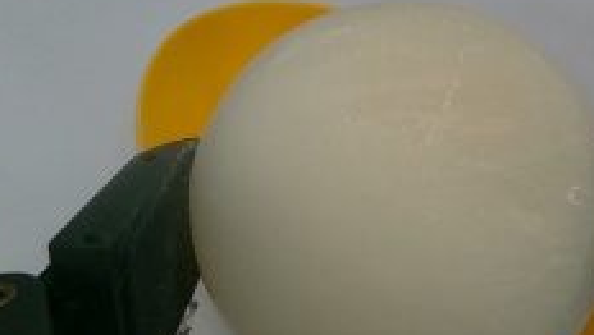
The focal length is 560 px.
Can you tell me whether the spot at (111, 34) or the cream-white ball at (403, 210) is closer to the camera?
The cream-white ball at (403, 210).
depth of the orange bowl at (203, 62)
14.9 centimeters.
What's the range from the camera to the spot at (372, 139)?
7.7 centimeters.
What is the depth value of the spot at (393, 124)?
7.7 centimeters.
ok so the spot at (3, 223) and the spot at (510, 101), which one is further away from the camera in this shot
The spot at (3, 223).
